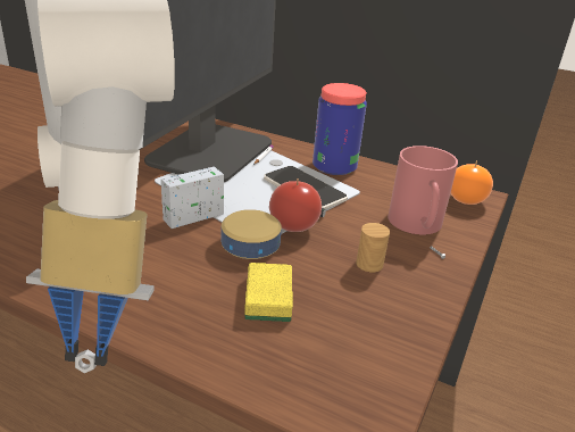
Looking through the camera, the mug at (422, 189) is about 0.834 meters away.
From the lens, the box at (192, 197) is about 0.830 meters away.
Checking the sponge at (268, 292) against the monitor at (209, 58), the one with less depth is the sponge.
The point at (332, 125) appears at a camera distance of 0.974 meters.
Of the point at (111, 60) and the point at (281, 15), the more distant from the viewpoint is the point at (281, 15).
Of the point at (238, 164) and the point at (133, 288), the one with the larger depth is the point at (238, 164).
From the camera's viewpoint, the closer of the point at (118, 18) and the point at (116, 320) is the point at (118, 18).
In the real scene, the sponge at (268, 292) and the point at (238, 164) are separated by 0.385 meters, point to point.
